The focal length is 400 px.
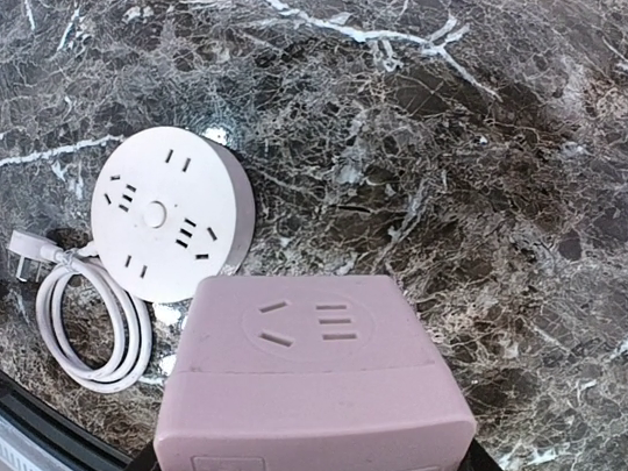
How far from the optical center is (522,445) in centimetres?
20.2

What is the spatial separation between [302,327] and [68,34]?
0.320 meters

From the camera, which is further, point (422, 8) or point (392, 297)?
point (422, 8)

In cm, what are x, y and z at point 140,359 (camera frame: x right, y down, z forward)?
(-11.9, 8.5, 24.6)

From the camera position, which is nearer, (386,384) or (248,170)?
(386,384)

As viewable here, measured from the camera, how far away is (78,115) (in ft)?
0.834

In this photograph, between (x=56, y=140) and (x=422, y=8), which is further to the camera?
(x=56, y=140)

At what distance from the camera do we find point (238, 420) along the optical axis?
6.3cm

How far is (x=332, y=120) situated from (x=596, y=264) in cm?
17.5

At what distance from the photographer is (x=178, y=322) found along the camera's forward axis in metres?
0.242

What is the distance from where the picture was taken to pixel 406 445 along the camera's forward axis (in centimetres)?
6.4

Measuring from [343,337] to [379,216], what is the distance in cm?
13.7

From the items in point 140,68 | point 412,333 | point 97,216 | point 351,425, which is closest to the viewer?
point 351,425

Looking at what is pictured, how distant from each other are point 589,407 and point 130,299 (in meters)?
0.305

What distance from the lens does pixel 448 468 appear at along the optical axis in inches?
2.70

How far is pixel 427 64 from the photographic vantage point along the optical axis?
0.206 meters

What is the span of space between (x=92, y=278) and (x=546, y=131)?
0.959ft

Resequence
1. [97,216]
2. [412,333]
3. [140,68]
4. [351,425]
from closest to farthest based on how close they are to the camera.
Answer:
[351,425] → [412,333] → [97,216] → [140,68]

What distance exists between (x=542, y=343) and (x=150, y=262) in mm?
229

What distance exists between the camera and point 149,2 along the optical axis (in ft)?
0.786

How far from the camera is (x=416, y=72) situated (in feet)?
0.680

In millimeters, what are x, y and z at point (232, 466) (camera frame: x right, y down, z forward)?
(-15, 41, 62)

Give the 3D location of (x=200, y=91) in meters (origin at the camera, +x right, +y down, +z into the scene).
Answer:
(-0.071, -0.091, 0.233)
